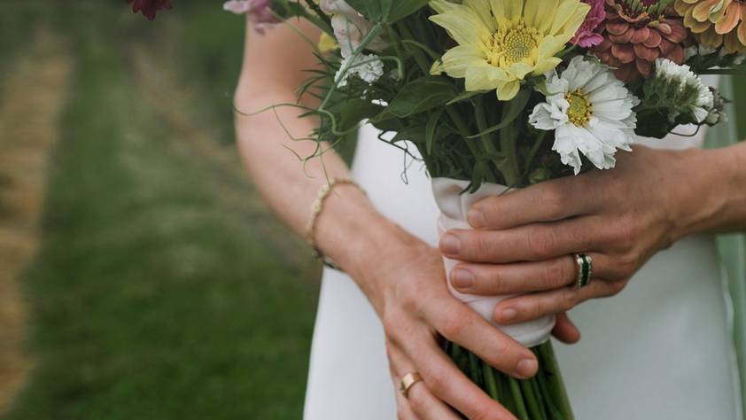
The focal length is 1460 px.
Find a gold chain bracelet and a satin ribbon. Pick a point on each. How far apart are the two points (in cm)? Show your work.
Gold chain bracelet: pixel (318, 212), depth ≈ 104.0 cm
Satin ribbon: pixel (458, 220), depth ≈ 90.1 cm
Gap across the image ≈ 9.8 cm
Depth gap = 104.0 − 90.1 = 13.9 cm
Total distance = √(gap across the image² + depth gap²) = √(9.8² + 13.9²) = 17.0 cm
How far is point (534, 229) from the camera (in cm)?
87.7
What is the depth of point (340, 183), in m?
1.048
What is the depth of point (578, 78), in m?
0.784
